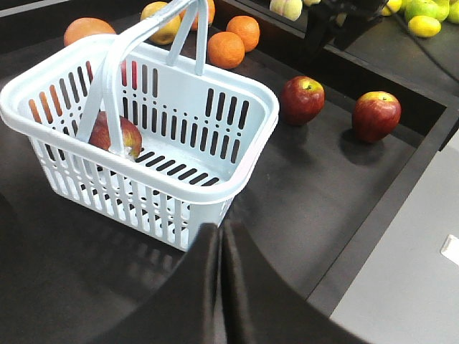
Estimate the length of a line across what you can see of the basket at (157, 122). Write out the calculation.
Actual span ≈ 25.2 cm
Edge pixels: (59, 194), (228, 71)
Span in pixels = sqrt((228 - 59)^2 + (194 - 71)^2) = 209 px
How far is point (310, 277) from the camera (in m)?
0.42
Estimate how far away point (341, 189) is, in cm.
53.0
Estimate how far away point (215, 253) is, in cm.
9.4
